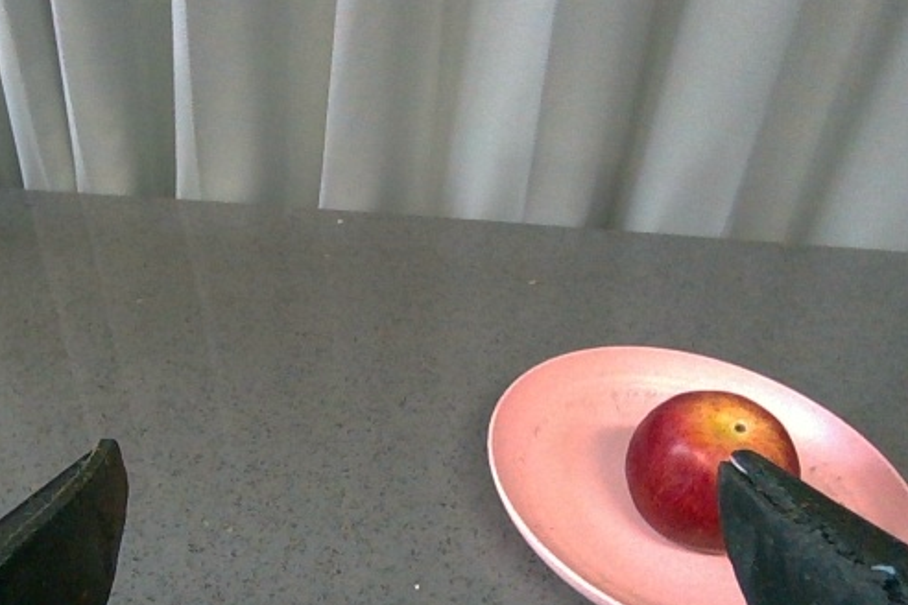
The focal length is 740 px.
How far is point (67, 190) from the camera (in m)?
0.803
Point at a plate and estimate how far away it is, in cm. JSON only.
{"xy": [561, 454], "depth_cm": 44.4}
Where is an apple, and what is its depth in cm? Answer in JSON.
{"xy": [691, 454], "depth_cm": 36.0}
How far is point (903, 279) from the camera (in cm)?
65.0
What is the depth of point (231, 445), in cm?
45.5
